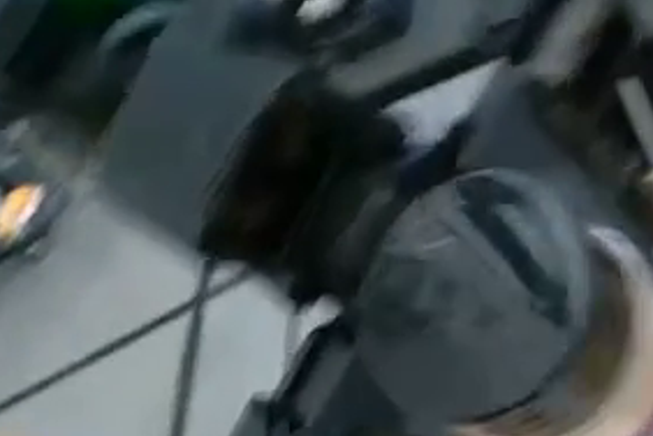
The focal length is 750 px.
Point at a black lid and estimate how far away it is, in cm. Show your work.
Location: (478, 286)
Opposite edges: (401, 213), (546, 382)
Size in the image = √((546 − 401)² + (382 − 213)²) = 223 px
True size ≈ 4.0 cm
Distance from the camera = focal length × true size / size in the image = 750 × 4.0 / 223 = 13.5 cm
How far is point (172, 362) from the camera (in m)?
2.73
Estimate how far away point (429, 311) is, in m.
0.13
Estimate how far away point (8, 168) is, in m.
4.32
